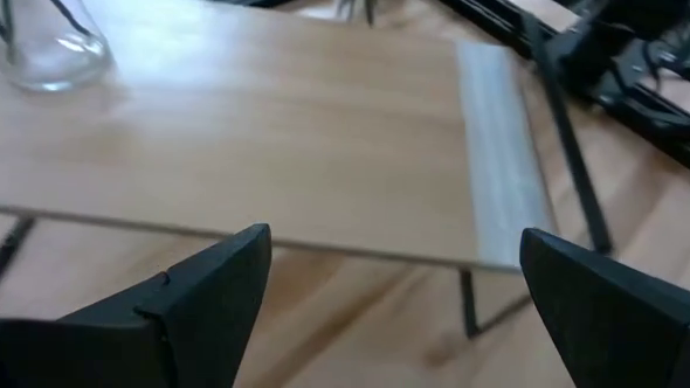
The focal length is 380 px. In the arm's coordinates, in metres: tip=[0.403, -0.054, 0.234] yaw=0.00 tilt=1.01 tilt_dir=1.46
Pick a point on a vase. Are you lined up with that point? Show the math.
Vase: at (49, 44)
Spot straight below the gripper: (359, 328)
Gap right in the picture ≈ -0.210 m
Gap up in the picture ≈ 0.172 m
Picture right, in the arm's axes = (cos(yaw), sin(yaw)) = (cos(0.00), sin(0.00)) = (1.000, 0.000)
Picture up, in the arm's axes = (-sin(yaw), cos(yaw)) = (0.000, 1.000)
Move = gap right * picture right + gap up * picture up = -0.210 * (1.000, 0.000) + 0.172 * (0.000, 1.000) = (-0.210, 0.172) m
Goal = tip + move = (0.403, -0.054) + (-0.210, 0.172) = (0.193, 0.118) m
Distance to move = sqrt((-0.210)^2 + 0.172^2) = 0.271 m
Lined up (within 0.02 m)? 0.271 >= 0.02, so no
